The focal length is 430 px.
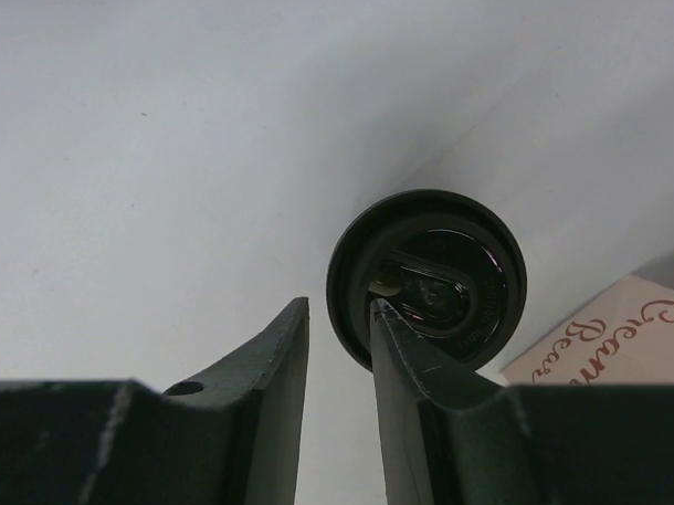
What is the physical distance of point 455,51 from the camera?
0.26m

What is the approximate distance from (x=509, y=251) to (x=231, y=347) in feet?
0.64

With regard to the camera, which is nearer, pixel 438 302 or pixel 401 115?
pixel 438 302

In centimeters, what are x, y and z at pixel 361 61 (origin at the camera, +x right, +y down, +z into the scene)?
(1.5, -11.4, 25.8)

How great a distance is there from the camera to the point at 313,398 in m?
0.30

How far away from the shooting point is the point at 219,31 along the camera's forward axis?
25.3 cm

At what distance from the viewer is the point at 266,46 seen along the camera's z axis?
25.5 centimetres

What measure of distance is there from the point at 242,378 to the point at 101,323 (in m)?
0.24

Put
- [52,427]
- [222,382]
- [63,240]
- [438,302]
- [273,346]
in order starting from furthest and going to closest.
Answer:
[63,240] → [438,302] → [273,346] → [222,382] → [52,427]

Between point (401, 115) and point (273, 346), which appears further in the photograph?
point (401, 115)

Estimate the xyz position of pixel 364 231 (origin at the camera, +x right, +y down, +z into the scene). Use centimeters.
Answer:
(1.0, -0.8, 16.5)

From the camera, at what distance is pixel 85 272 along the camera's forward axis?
27.7 cm

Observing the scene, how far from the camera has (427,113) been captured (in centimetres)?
26.4

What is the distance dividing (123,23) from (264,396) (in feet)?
0.87

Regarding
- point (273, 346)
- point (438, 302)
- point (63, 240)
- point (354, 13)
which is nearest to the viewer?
point (273, 346)

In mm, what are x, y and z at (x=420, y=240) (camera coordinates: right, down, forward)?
(31, -4, 163)

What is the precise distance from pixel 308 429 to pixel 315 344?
0.210 ft

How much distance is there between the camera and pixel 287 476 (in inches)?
3.67

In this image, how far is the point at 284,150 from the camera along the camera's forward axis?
10.47 inches

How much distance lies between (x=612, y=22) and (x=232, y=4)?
0.742 feet

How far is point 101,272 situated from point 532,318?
0.29m

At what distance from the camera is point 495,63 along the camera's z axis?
0.850ft

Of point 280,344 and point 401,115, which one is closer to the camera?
point 280,344
